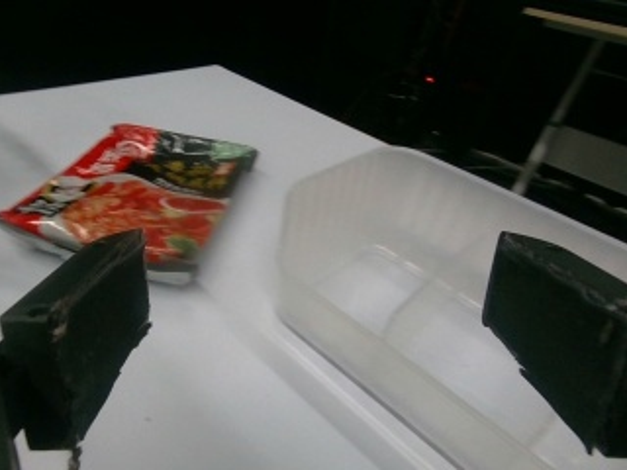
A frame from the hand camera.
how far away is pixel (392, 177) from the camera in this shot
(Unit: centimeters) 33.9
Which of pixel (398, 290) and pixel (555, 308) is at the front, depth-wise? pixel (555, 308)
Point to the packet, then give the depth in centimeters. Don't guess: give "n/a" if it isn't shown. (134, 190), 32.5 cm
